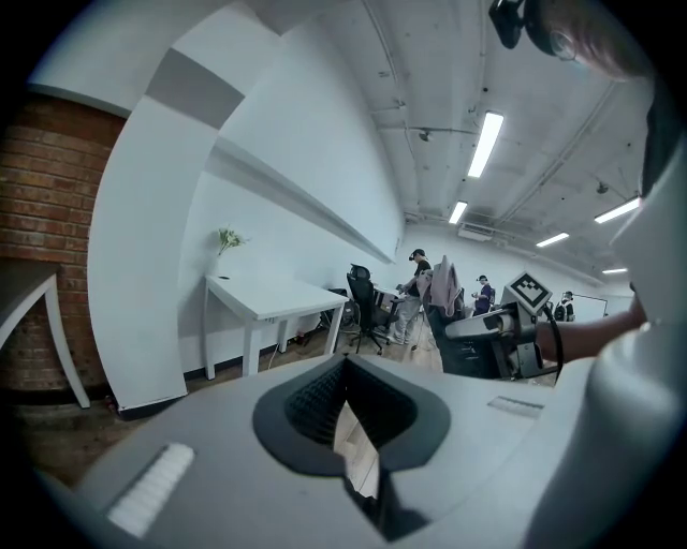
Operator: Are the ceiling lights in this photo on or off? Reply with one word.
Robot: On
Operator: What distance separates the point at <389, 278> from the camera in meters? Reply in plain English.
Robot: That's 4.82 metres.
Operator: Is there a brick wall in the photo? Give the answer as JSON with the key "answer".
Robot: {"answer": "yes"}
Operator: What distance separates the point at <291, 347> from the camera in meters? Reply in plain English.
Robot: Around 1.57 metres.
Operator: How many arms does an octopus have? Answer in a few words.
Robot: It has eight arms.
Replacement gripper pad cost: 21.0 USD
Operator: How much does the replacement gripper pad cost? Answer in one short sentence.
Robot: The replacement gripper pad costs 21.0 USD.
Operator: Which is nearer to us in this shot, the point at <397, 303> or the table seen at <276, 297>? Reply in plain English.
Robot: The table seen at <276, 297>, I think.
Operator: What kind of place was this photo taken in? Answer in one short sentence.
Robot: It was taken indoors in an office-like workspace.
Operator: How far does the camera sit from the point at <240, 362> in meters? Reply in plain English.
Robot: Its depth is about 1.09 metres.
